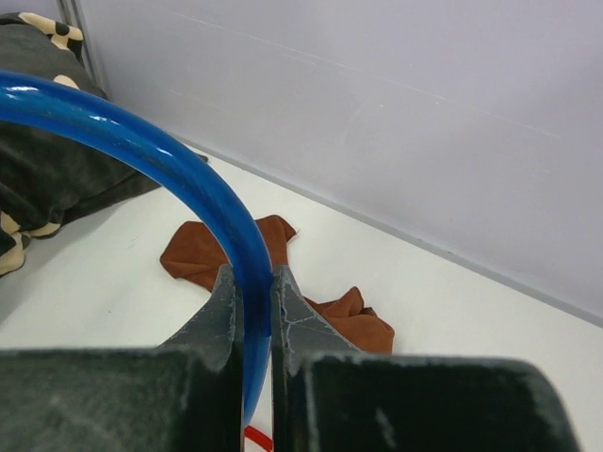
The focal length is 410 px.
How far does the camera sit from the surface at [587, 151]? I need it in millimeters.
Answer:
522 mm from the camera.
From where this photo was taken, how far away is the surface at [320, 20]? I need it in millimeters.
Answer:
558 mm, roughly.
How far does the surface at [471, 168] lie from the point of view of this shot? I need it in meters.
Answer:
Depth: 0.602 m.
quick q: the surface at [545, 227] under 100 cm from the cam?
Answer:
yes
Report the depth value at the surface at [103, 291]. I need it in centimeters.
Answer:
The depth is 55.8 cm.
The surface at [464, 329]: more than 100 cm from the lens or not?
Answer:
no
